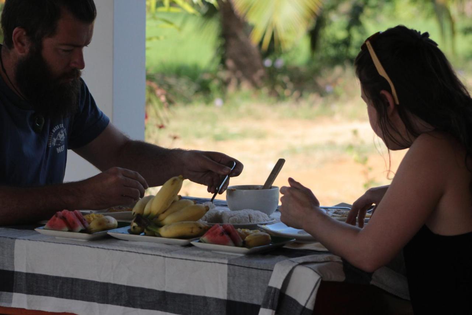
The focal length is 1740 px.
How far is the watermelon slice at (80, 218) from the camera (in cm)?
396.5
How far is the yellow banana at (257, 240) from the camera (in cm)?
380.4
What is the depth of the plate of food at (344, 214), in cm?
427.8
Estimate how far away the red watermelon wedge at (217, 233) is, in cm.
380.6
